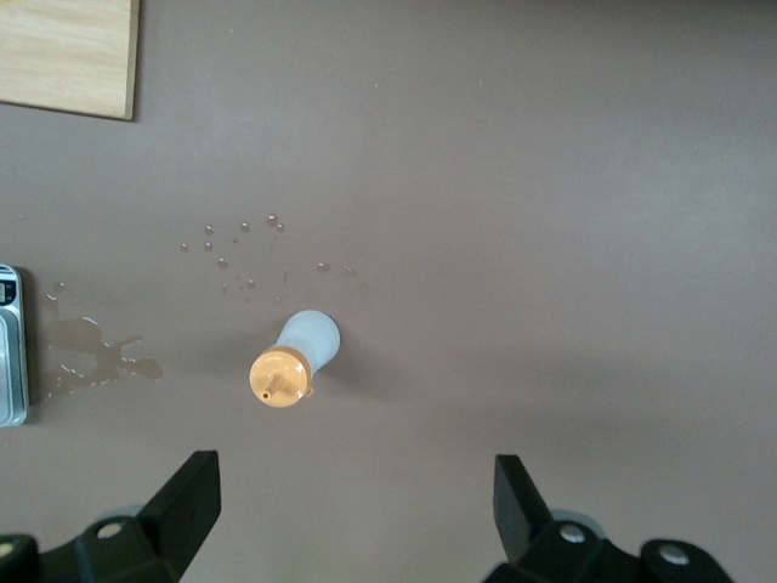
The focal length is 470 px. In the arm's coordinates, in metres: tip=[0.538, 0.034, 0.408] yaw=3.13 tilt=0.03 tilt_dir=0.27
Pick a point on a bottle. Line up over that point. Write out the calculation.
Bottle: at (282, 373)
Going straight down, the gripper lands at: (388, 300)
Gap right in the image ≈ -0.093 m
Gap up in the image ≈ -0.044 m
Image right, in the arm's axes = (cos(yaw), sin(yaw)) = (cos(3.13), sin(3.13)) = (-1.000, 0.012)
Image up, in the arm's axes = (-sin(yaw), cos(yaw)) = (-0.012, -1.000)
Move = gap right × image right + gap up × image up = -0.093 × (-1.000, 0.012) + (-0.044) × (-0.012, -1.000) = (0.094, 0.043) m
Target = tip + move = (0.538, 0.034) + (0.094, 0.043) = (0.632, 0.077) m
Distance to move = √(0.094² + 0.043²) = 0.103 m
Already lined up (within 0.02 m)? 0.103 ≥ 0.02, so no
